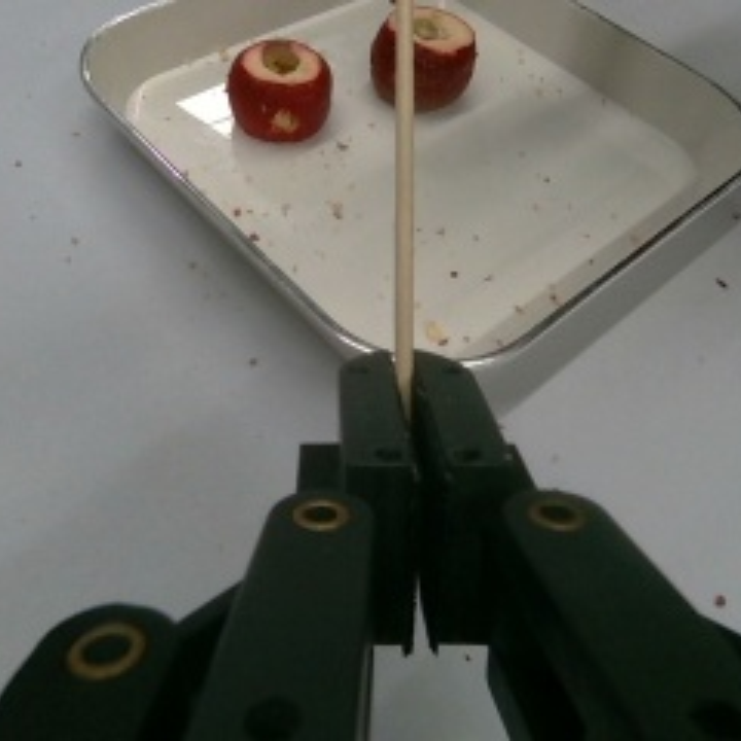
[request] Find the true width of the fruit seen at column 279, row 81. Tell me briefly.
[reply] The width of the fruit seen at column 279, row 81 is 0.029 m.
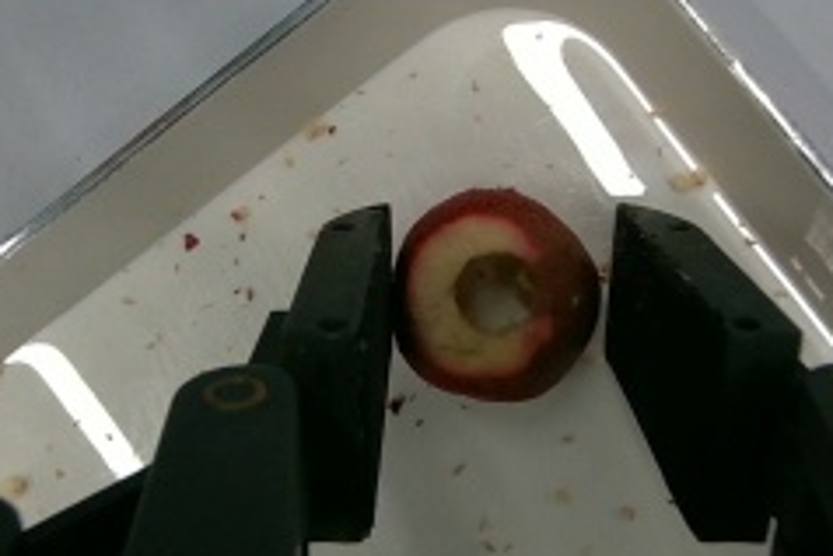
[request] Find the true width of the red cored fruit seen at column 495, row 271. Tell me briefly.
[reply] The width of the red cored fruit seen at column 495, row 271 is 0.022 m.
